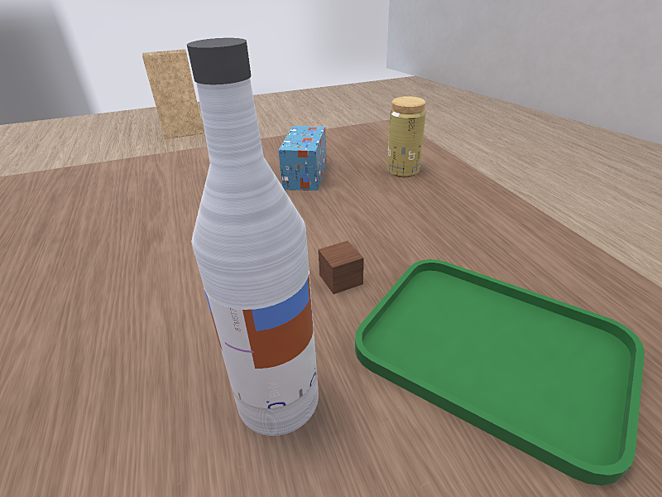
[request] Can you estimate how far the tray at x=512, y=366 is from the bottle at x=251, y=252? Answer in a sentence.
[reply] A straight line from the bottle at x=251, y=252 to the tray at x=512, y=366 would be 29.8cm long.
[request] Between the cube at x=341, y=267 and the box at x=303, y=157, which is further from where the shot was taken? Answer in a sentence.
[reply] Of the two, the box at x=303, y=157 and the cube at x=341, y=267, the farther is the box.
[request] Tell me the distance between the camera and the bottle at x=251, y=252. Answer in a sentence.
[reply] The distance from the camera to the bottle at x=251, y=252 is 24.1cm.
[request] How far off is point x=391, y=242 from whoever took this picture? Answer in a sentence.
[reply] The camera is separated from point x=391, y=242 by 58.4cm.
